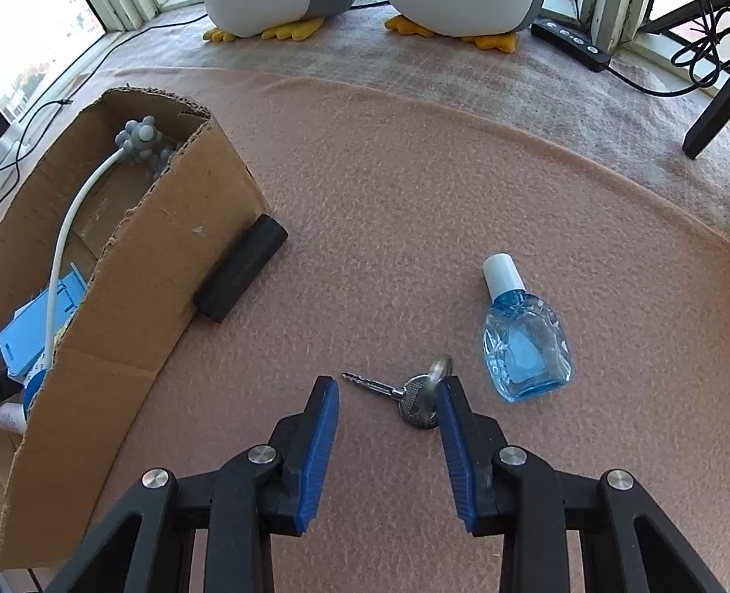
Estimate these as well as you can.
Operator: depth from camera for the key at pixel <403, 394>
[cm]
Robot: 13.0 centimeters
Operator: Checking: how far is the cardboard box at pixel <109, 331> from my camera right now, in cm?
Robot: 11.3 centimeters
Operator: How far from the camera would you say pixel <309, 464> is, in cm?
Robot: 7.9 centimeters
